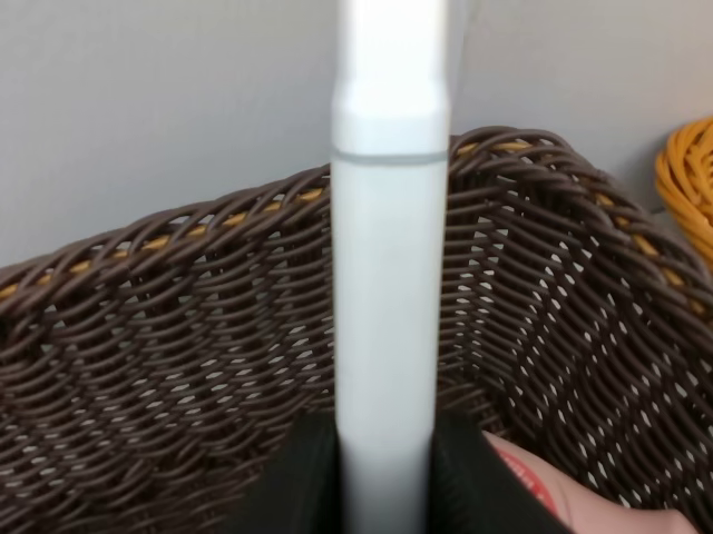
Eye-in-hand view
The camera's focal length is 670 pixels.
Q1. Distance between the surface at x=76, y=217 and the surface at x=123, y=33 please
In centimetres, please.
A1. 7.3 centimetres or so.

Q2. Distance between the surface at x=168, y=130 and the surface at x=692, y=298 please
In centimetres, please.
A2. 16.6 centimetres or so.

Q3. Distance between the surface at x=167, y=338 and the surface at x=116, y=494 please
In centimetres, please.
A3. 6.6 centimetres or so.

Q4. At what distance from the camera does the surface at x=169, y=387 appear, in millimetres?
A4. I'd say 224 millimetres.

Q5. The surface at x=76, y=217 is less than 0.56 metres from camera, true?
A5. yes

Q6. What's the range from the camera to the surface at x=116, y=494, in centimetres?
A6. About 23.6 centimetres.

